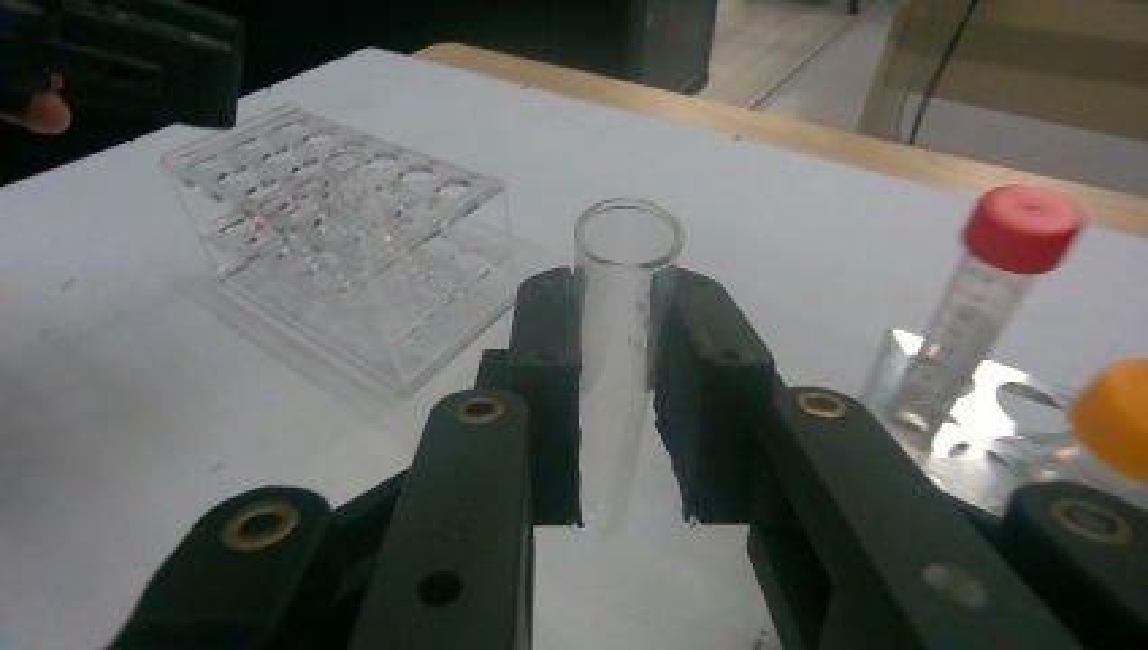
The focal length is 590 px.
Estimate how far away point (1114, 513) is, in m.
0.058
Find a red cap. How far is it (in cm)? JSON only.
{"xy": [1027, 223], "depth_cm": 12.9}
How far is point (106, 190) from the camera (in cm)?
40.6
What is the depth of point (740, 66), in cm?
246.3
